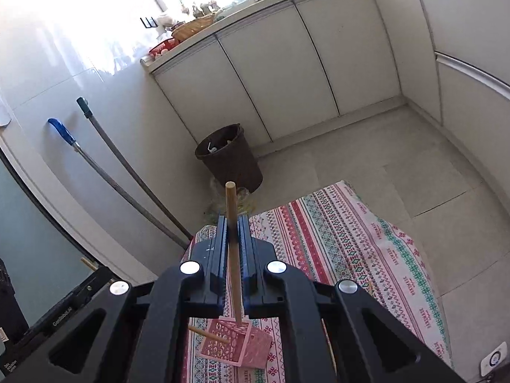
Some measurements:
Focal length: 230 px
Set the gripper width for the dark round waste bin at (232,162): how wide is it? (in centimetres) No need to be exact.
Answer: ~21 cm
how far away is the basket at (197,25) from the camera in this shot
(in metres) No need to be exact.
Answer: ~1.03 m
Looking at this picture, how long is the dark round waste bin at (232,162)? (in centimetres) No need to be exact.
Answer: ~33 cm
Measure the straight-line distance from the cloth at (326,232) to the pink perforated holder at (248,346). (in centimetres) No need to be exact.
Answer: ~29 cm
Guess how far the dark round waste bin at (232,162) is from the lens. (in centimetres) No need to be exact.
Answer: ~104 cm
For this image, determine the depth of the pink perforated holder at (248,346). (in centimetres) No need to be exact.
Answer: ~25 cm
